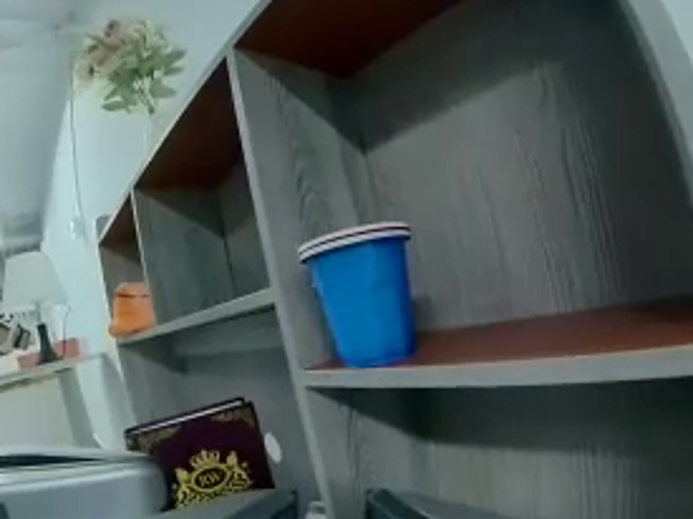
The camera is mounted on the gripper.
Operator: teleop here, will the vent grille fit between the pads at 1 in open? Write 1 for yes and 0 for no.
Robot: I can't tell, because I don't see any vent grille.
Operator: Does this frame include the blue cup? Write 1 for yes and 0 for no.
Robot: 1
